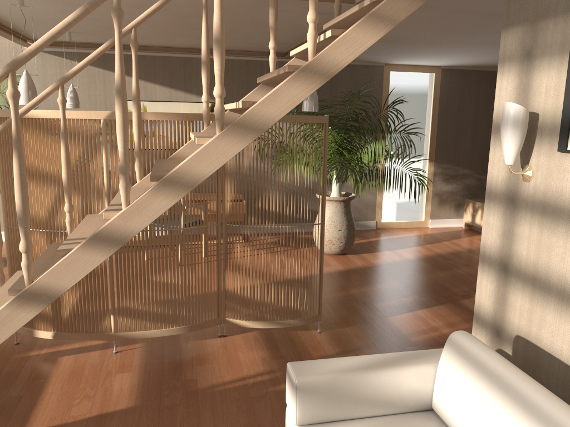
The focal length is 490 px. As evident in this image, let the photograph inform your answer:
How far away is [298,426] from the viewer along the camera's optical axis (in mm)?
2038

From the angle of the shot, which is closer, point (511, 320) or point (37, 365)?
point (511, 320)

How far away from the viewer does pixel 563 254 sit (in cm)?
206

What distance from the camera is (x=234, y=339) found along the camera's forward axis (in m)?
3.65

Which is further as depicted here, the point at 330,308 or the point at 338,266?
the point at 338,266

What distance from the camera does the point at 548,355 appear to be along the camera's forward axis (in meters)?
2.15

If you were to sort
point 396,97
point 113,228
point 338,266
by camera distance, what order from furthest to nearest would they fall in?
point 396,97 → point 338,266 → point 113,228

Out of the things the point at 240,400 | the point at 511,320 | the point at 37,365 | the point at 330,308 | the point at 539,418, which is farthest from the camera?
the point at 330,308

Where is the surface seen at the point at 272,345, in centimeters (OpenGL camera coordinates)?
(-9, -96, -357)

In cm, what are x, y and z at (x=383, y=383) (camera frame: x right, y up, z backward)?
(42, -72, -209)

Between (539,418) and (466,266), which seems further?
(466,266)

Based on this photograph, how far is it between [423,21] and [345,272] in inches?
102

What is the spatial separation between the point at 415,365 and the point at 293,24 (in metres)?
3.47

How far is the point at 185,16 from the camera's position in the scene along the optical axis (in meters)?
4.32

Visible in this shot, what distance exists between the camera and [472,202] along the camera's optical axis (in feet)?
24.2

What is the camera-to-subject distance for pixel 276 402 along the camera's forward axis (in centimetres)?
286

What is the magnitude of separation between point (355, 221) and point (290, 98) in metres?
5.25

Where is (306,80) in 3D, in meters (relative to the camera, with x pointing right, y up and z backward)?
(0.10, 0.61, -2.24)

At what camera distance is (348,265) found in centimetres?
557

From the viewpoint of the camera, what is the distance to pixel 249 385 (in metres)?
3.04

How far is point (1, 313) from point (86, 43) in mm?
4750

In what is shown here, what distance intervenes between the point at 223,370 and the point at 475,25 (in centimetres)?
335

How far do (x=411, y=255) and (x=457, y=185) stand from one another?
215 cm
